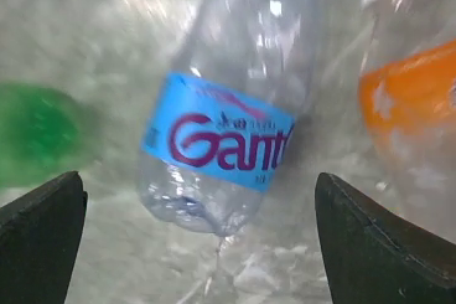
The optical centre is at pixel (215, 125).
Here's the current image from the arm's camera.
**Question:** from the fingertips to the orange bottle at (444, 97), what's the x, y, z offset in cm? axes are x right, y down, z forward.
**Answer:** (9.2, -2.9, 3.4)

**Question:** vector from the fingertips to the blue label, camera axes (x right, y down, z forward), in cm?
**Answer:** (0.3, -1.7, 5.4)

